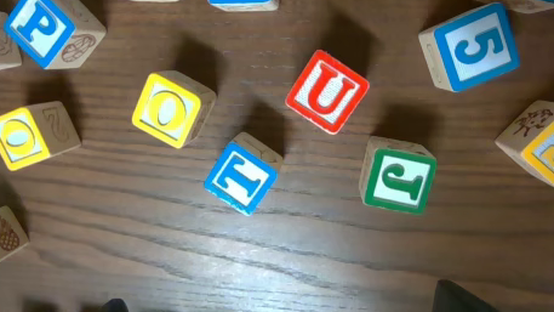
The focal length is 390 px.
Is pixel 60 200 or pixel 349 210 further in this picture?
pixel 60 200

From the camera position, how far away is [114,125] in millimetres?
236

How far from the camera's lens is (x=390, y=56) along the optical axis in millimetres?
209

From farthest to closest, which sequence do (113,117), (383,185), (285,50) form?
(113,117) > (285,50) > (383,185)

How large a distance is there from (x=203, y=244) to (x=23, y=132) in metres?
0.120

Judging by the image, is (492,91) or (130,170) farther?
(130,170)

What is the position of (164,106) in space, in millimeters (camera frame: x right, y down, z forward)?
(-57, -25, 199)

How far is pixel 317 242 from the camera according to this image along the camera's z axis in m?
0.239

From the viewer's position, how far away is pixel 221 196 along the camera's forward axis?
20.6 centimetres

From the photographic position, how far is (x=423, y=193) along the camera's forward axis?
0.193 meters

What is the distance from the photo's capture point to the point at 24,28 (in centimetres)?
19.8

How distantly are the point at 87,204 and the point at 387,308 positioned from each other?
20.3 centimetres

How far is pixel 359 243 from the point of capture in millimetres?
236

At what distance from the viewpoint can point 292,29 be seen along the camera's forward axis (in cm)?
21.2

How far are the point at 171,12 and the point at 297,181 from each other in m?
0.117

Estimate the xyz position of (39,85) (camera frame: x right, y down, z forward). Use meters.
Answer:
(-0.144, -0.042, 0.236)

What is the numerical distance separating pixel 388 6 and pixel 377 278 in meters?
0.155

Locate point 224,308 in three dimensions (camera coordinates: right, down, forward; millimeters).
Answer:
(-35, 103, 258)

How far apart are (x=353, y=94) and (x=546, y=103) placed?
0.315 ft

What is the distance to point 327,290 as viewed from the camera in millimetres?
246

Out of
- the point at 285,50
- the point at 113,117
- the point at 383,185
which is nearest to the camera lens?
the point at 383,185

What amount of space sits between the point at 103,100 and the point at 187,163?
0.062 meters

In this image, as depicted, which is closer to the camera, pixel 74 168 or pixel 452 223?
pixel 452 223
